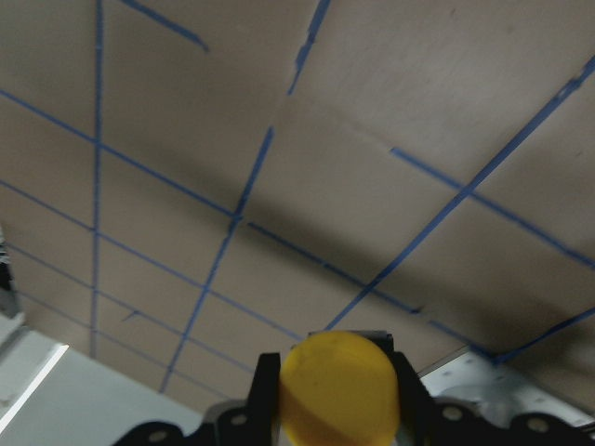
| viewer distance to pixel (x=515, y=93) | 418 millimeters |
| farther from viewpoint pixel (x=466, y=113) vs pixel (x=276, y=114) | pixel (x=276, y=114) |
| pixel (x=29, y=408) farther than pixel (x=428, y=330) by | 1468 millimeters |
